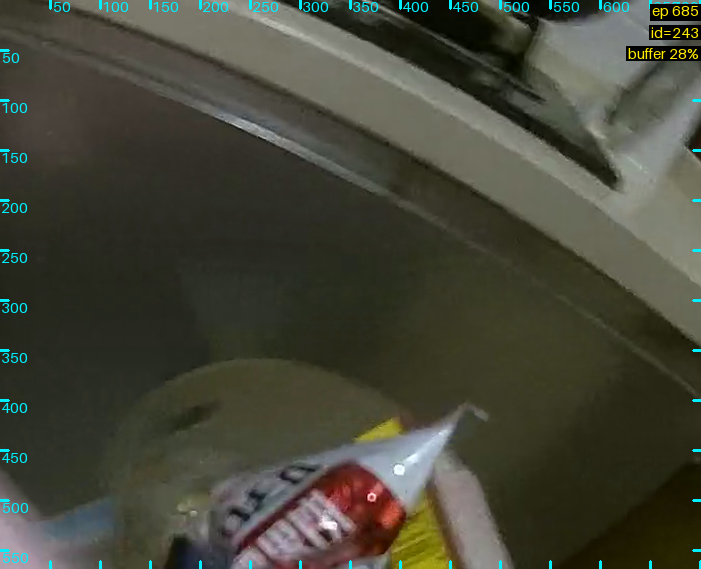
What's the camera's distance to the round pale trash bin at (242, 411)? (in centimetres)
38
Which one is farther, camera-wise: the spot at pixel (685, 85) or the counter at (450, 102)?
spot at pixel (685, 85)
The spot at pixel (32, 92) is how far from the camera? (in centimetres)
45
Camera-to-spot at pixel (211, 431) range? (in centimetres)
38
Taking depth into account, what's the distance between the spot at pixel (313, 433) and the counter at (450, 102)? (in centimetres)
25
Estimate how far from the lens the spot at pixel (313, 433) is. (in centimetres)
40
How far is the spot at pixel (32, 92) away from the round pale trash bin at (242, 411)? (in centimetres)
31
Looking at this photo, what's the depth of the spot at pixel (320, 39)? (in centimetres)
41
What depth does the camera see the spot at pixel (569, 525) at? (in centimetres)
60
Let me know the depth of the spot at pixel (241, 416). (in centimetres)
38
